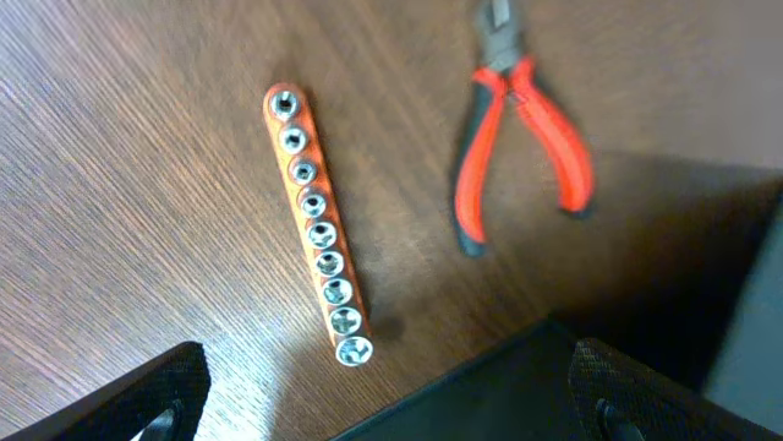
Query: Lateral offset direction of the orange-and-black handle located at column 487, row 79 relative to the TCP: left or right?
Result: right
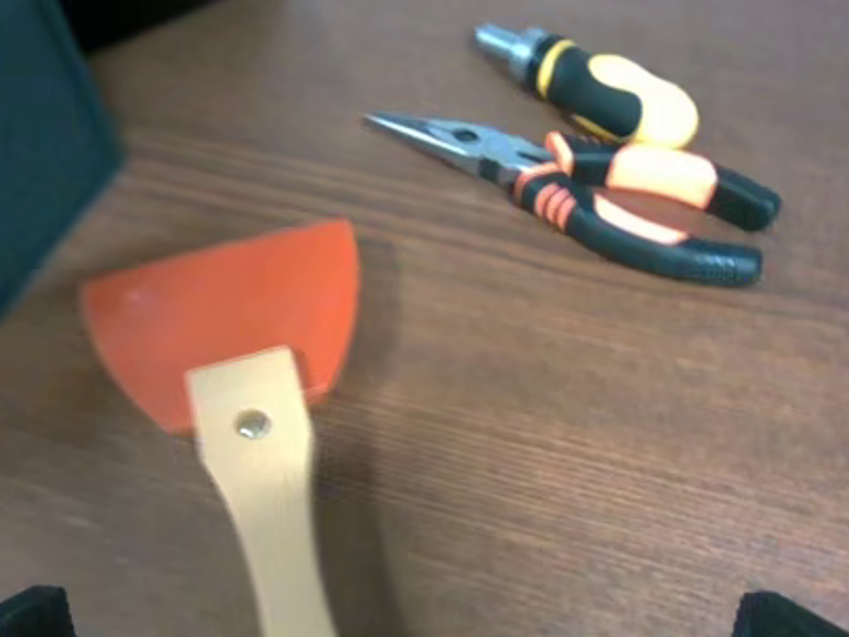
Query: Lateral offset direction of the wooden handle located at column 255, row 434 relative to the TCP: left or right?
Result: left
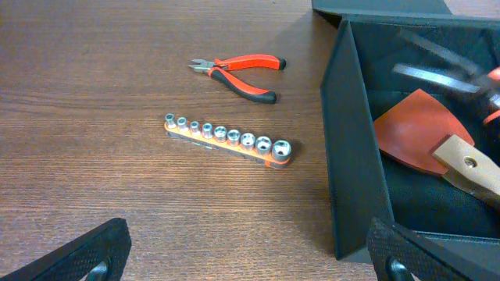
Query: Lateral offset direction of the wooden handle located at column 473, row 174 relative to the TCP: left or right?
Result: right
